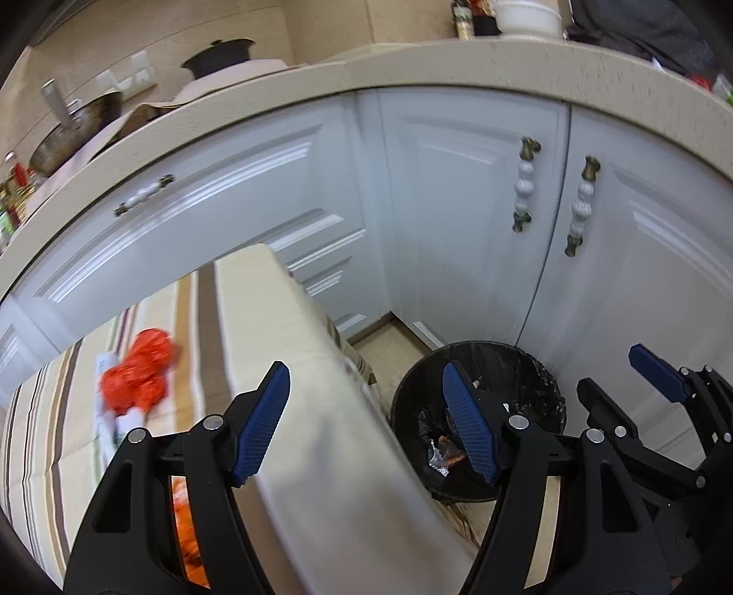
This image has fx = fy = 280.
The point at x=555, y=448 sits 63 mm from the camera.
The point at x=468, y=370 is at a depth of 461 mm.
The point at x=252, y=358 has a depth from the camera of 214 mm.
Looking through the camera, the point at x=533, y=397 is about 399 mm away.
The point at x=478, y=411 appears at a camera distance of 81 mm.
Behind the point at x=315, y=376, at a greater camera distance, sits the point at x=179, y=226, by 209 mm.
A string stretched from the point at x=315, y=376 to the point at x=555, y=448 would measure 163 mm.
The point at x=533, y=397 lies at a distance from the point at x=179, y=226 of about 677 mm.
